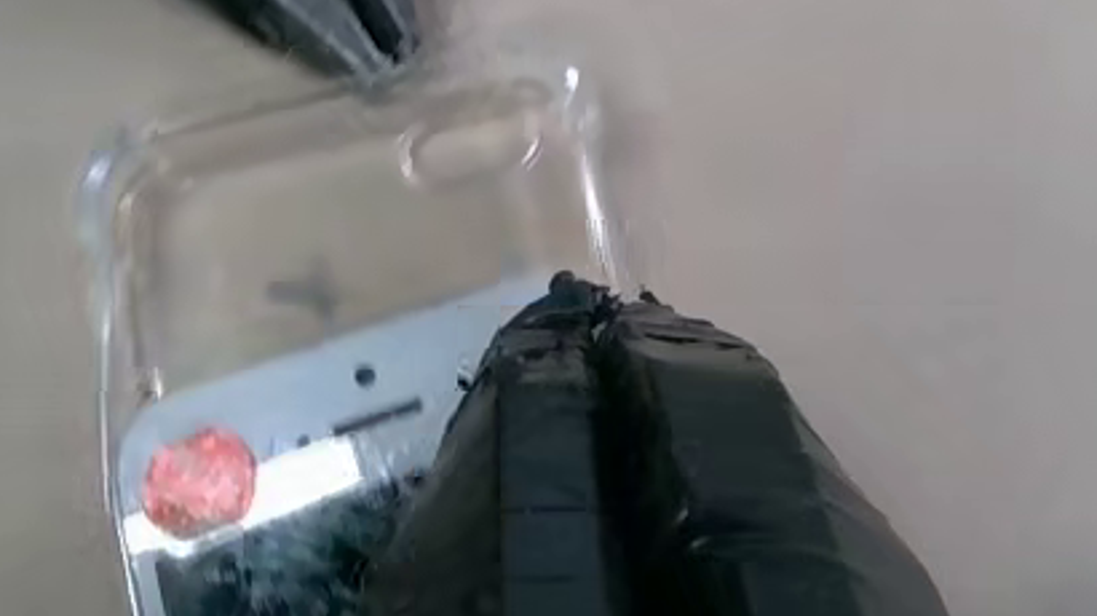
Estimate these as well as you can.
Width-wise, the red round sticker comes in at 11 mm.
The photo places the red round sticker at a depth of 101 mm.
